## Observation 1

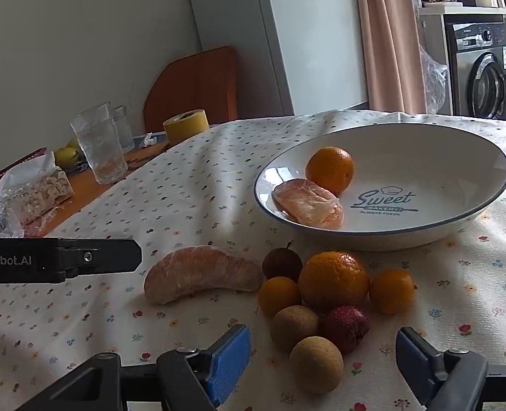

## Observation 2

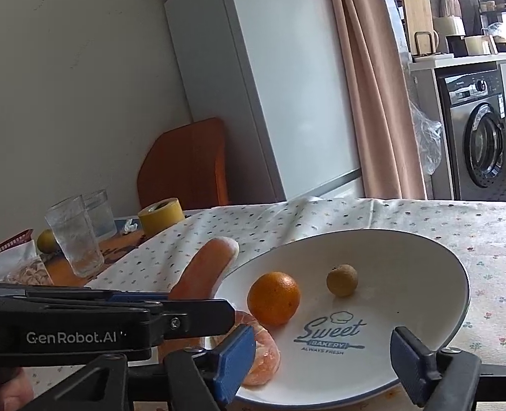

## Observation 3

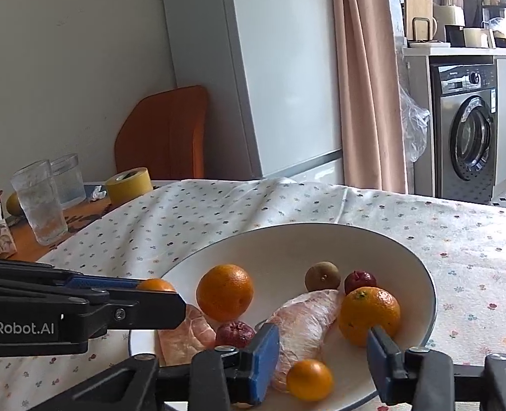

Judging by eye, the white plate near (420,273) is 228 millimetres from the camera.
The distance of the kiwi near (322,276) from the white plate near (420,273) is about 75 millimetres.
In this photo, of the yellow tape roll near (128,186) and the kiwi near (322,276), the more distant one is the yellow tape roll.
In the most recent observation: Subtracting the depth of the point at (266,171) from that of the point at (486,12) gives 926 millimetres.
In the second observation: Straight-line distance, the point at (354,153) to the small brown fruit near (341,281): 1013 millimetres.
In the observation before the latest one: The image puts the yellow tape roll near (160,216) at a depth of 639 millimetres.
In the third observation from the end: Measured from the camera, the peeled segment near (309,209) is 268 millimetres away.
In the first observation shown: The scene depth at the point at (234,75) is 1186 millimetres.
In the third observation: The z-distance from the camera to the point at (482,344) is 198 millimetres.
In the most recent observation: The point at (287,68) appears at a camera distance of 1069 millimetres.
